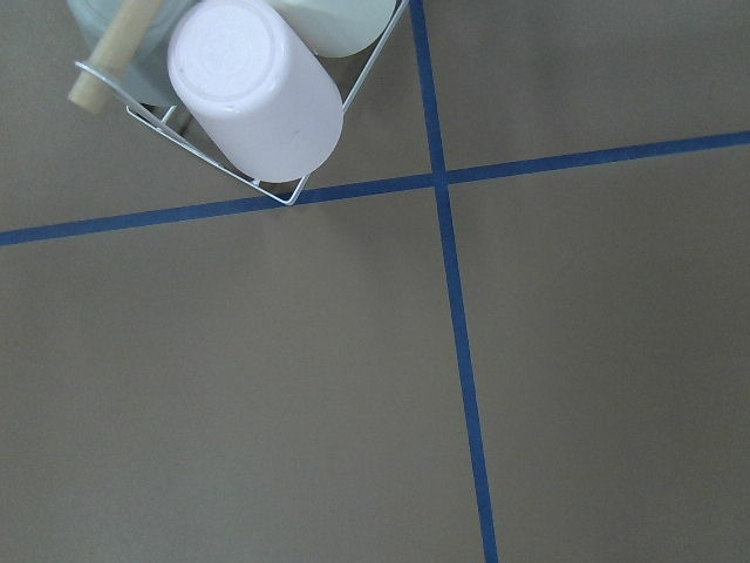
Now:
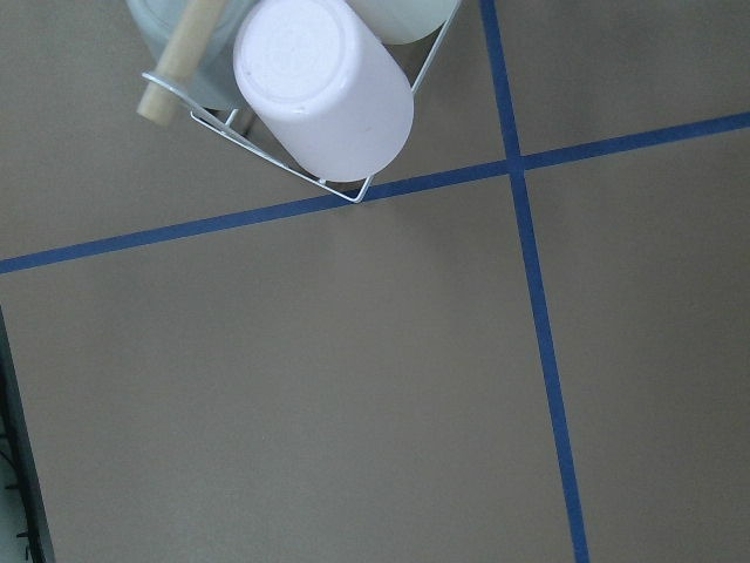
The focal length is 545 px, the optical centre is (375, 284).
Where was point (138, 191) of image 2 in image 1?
[68, 182]
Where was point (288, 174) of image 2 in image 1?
[222, 173]
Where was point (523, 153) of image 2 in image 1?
[447, 168]
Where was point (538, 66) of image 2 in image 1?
[464, 89]
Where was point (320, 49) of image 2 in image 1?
[252, 53]
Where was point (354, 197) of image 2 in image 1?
[286, 200]
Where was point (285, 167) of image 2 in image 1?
[219, 166]
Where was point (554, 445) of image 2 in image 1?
[468, 443]
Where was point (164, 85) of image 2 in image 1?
[97, 74]
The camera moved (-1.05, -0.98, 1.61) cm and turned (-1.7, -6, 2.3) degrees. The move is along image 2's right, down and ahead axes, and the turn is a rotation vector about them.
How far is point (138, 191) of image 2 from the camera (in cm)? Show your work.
Match in image 1: (68, 182)
Lens distortion: small
Corrected for the turn = (68, 182) rotated by (1.7, 6, -2.3) degrees = (134, 182)
Parallax in y = 182 - 191 = -9 px, too small to triangulate
Depth by eye ≈ 40.0 cm
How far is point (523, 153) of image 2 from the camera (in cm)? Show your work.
Match in image 1: (447, 168)
Lens distortion: small
Corrected for the turn = (447, 168) rotated by (1.7, 6, -2.3) degrees = (502, 145)
Parallax in x = 502 - 523 = -21 px
Pixels from centre = 502 - 375 = 127 px
Depth = (focal length × move right - pixels from centre × move ahead) / parallax = (545 × (-1.05) - 127 × 1.61) / (-21) = (-572.25 - 204.47) / (-21) = -776.72 / (-21) = 37.0 cm
